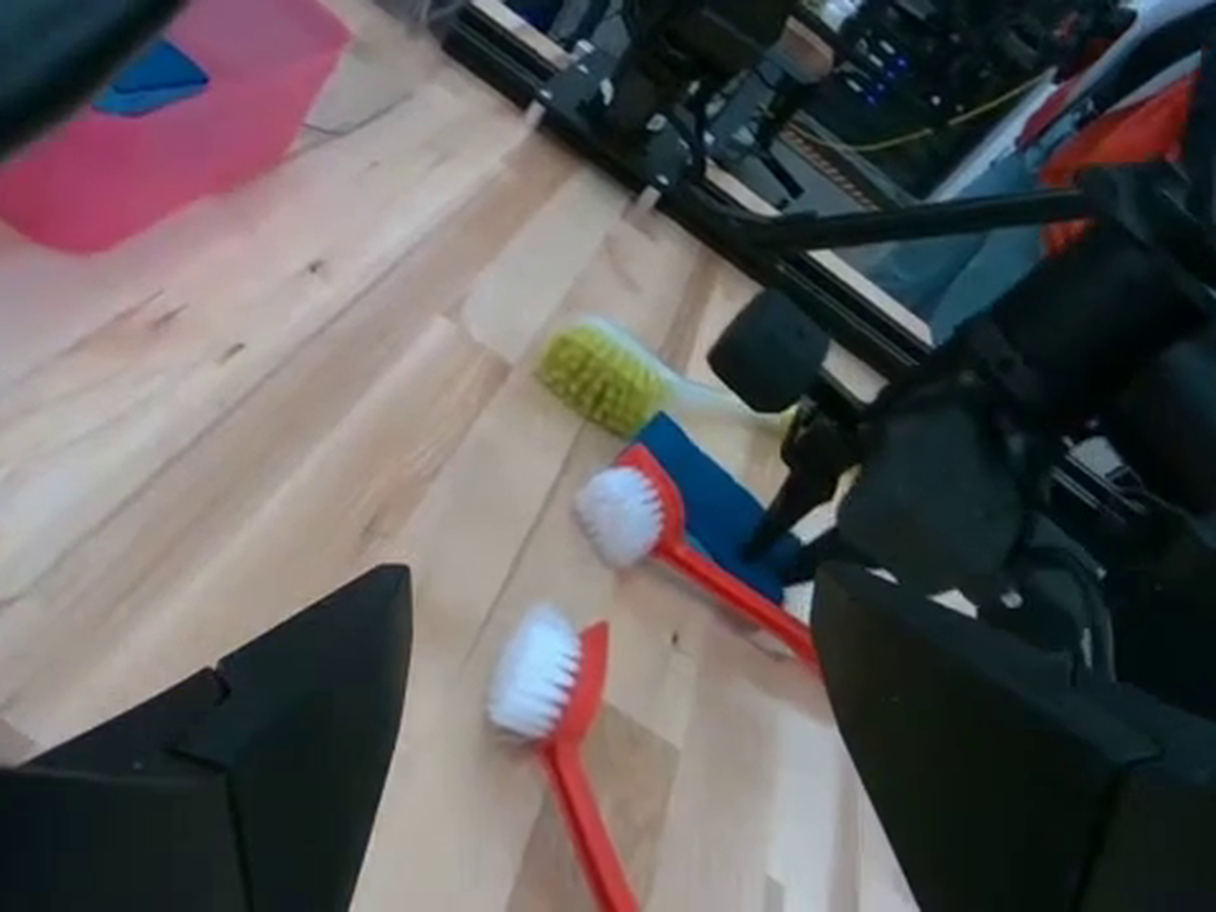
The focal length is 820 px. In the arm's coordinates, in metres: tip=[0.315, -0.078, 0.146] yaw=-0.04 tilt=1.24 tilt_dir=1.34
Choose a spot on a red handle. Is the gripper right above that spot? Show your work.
Red handle: at (591, 837)
Where the gripper would land: below the image
Offset right in the image ≈ 0.080 m
Offset up in the image ≈ 0.039 m
Image right, in the arm's axes = (cos(yaw), sin(yaw)) = (cos(-0.04), sin(-0.04)) = (0.999, -0.040)
Image up, in the arm's axes = (-sin(yaw), cos(yaw)) = (0.040, 0.999)
Move = offset right × image right + offset up × image up = 0.080 × (0.999, -0.040) + 0.039 × (0.040, 0.999) = (0.081, 0.036) m
Goal = tip + move = (0.315, -0.078) + (0.081, 0.036) = (0.396, -0.042) m
Length of the move = √(0.081² + 0.036²) = 0.089 m
Lined up (within 0.02 m)? 0.089 ≥ 0.02, so no
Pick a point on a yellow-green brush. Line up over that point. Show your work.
Yellow-green brush: at (601, 371)
Where the gripper would land: below the image
Offset right in the image ≈ 0.087 m
Offset up in the image ≈ 0.265 m
Image right, in the arm's axes = (cos(yaw), sin(yaw)) = (cos(-0.04), sin(-0.04)) = (0.999, -0.040)
Image up, in the arm's axes = (-sin(yaw), cos(yaw)) = (0.040, 0.999)
Move = offset right × image right + offset up × image up = 0.087 × (0.999, -0.040) + 0.265 × (0.040, 0.999) = (0.098, 0.261) m
Goal = tip + move = (0.315, -0.078) + (0.098, 0.261) = (0.413, 0.183) m
Length of the move = √(0.098² + 0.261²) = 0.279 m
Lined up already (within 0.02 m)? 0.279 ≥ 0.02, so no
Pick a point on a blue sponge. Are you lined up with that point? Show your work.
Blue sponge: at (725, 510)
Where the gripper would land: below the image
Offset right in the image ≈ 0.163 m
Offset up in the image ≈ 0.215 m
Image right, in the arm's axes = (cos(yaw), sin(yaw)) = (cos(-0.04), sin(-0.04)) = (0.999, -0.040)
Image up, in the arm's axes = (-sin(yaw), cos(yaw)) = (0.040, 0.999)
Move = offset right × image right + offset up × image up = 0.163 × (0.999, -0.040) + 0.215 × (0.040, 0.999) = (0.171, 0.208) m
Goal = tip + move = (0.315, -0.078) + (0.171, 0.208) = (0.486, 0.130) m
Length of the move = √(0.171² + 0.208²) = 0.269 m
Lined up (within 0.02 m)? 0.269 ≥ 0.02, so no
